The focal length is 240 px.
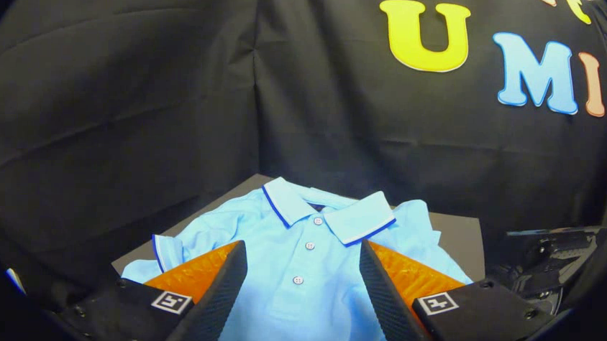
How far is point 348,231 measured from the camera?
0.237m

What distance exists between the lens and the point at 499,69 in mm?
519

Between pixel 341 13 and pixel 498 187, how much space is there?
954 mm

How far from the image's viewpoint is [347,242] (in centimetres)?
22.3

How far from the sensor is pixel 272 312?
15.5 centimetres

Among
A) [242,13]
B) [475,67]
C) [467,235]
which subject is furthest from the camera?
[242,13]

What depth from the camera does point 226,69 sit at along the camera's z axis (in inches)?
28.77

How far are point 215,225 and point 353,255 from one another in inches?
6.32

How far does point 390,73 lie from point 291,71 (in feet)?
1.199

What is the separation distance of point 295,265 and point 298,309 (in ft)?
0.168

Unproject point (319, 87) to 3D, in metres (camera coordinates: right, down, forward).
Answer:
(0.059, -0.352, 0.825)

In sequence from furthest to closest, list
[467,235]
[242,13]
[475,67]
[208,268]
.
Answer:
[242,13] → [475,67] → [467,235] → [208,268]

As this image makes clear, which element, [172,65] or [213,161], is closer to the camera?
[172,65]

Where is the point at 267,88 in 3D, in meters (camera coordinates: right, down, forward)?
(-0.143, -0.360, 0.850)

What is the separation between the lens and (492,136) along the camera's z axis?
0.619m

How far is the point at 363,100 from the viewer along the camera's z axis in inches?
31.46

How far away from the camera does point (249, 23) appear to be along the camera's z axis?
721 mm

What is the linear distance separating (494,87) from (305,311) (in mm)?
883

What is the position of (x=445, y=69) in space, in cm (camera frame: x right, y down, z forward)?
(48.8, -38.7, 63.0)

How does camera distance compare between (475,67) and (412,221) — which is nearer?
(412,221)

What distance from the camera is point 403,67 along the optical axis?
0.695 meters

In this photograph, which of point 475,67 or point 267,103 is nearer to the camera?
point 475,67

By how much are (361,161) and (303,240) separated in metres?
0.712
